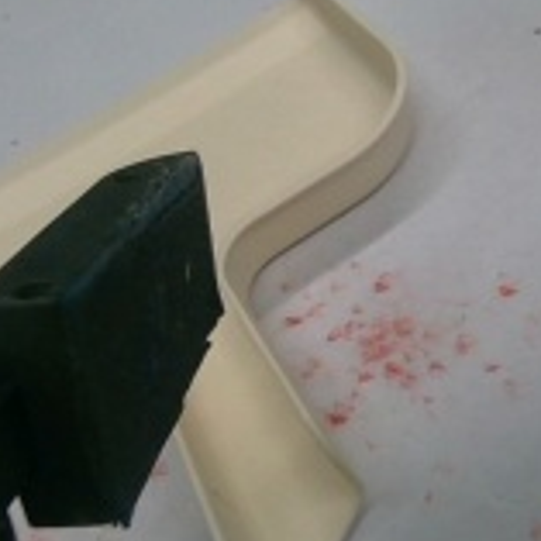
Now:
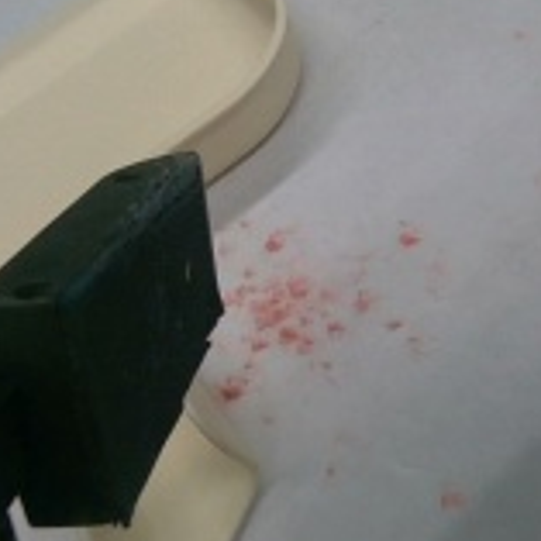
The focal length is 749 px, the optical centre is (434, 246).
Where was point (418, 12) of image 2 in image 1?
[521, 83]
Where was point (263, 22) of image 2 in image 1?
[382, 83]
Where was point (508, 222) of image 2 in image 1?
out of view
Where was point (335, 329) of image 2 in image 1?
[437, 367]
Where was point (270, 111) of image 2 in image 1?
[385, 165]
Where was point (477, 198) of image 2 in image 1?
out of view
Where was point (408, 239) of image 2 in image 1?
[506, 290]
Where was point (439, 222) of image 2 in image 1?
[536, 276]
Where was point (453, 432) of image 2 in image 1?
out of view
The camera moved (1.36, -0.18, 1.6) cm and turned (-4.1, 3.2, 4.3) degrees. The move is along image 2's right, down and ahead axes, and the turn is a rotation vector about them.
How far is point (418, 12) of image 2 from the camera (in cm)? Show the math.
In image 1: (521, 83)
Lens distortion: small
Corrected for the turn = (521, 83) rotated by (4.1, -3.2, -4.3) degrees = (465, 22)
Disparity in x = 465 - 418 = 47 px
Pixels from centre = 465 - 434 = 31 px
Depth = (focal length × move right - pixels from centre × move ahead) / disparity = (749 × 1.36 - 31 × 1.6) / 47 = (1018.64 - 49.6) / 47 = 969.04 / 47 = 20.6 cm
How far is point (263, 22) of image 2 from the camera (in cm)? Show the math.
In image 1: (382, 83)
Lens distortion: small
Corrected for the turn = (382, 83) rotated by (4.1, -3.2, -4.3) degrees = (324, 31)
Disparity in x = 324 - 263 = 61 px
Pixels from centre = 324 - 434 = -110 px
Depth = (focal length × move right - pixels from centre × move ahead) / disparity = (749 × 1.36 - (-110) × 1.6) / 61 = (1018.64 - (-176)) / 61 = 1194.64 / 61 = 19.6 cm
